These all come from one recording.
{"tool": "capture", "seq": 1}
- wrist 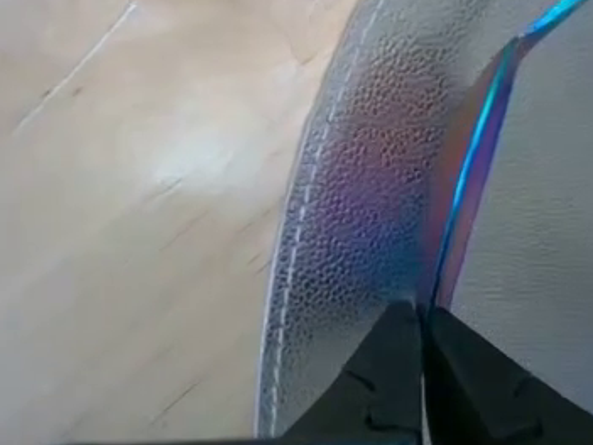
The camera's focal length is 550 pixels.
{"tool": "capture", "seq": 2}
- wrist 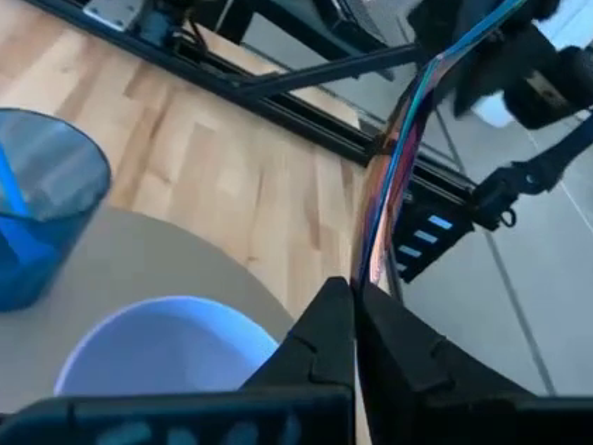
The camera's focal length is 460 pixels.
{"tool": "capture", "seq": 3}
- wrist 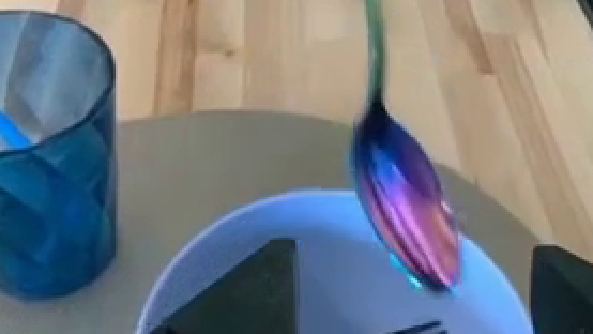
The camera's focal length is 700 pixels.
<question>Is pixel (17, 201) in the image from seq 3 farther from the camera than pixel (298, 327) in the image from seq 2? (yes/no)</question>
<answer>yes</answer>
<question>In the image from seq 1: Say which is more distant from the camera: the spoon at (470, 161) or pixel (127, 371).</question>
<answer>the spoon at (470, 161)</answer>
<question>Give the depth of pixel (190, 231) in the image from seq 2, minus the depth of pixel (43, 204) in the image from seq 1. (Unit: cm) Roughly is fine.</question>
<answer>35 centimeters</answer>
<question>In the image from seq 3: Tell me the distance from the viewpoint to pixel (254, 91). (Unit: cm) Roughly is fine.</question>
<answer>45 centimeters</answer>
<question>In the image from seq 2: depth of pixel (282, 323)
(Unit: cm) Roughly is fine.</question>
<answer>43 centimeters</answer>
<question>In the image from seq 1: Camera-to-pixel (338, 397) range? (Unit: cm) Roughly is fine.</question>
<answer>7 centimeters</answer>
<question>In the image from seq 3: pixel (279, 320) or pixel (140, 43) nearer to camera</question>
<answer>pixel (279, 320)</answer>
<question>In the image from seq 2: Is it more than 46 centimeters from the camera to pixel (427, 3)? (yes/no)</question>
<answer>no</answer>
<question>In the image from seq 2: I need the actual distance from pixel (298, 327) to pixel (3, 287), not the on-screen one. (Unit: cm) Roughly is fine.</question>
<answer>28 centimeters</answer>
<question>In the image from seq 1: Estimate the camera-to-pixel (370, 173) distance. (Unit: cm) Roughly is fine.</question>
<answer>11 centimeters</answer>
